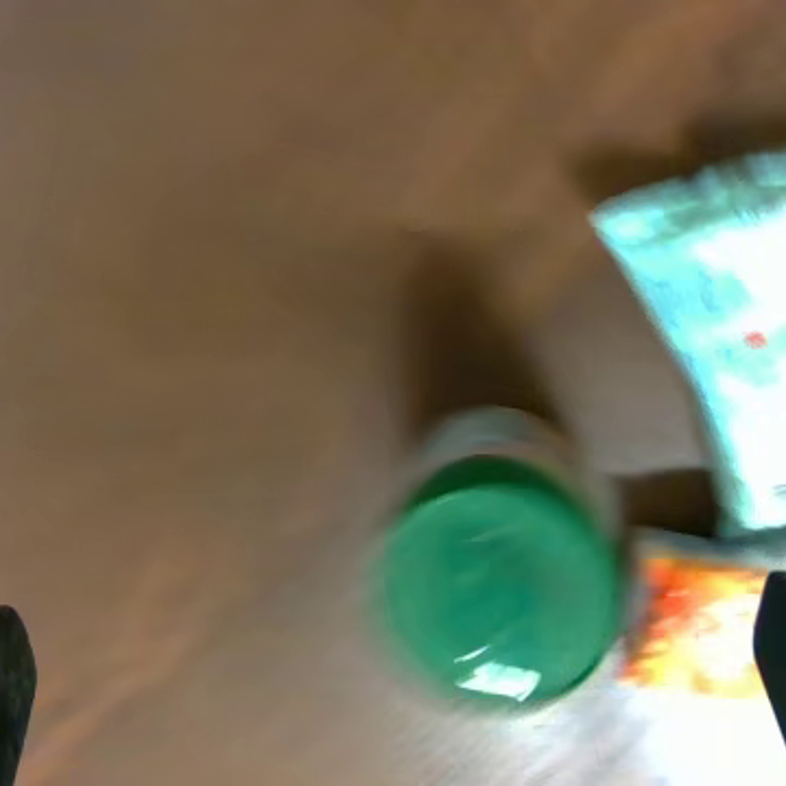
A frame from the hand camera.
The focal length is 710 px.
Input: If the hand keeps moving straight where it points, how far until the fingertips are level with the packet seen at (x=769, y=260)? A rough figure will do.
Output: approx. 5 in
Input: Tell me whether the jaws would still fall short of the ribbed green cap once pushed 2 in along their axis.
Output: yes
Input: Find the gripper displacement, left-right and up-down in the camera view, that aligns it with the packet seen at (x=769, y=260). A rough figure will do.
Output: right: 4 in, up: 1 in
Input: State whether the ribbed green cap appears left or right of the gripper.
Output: right
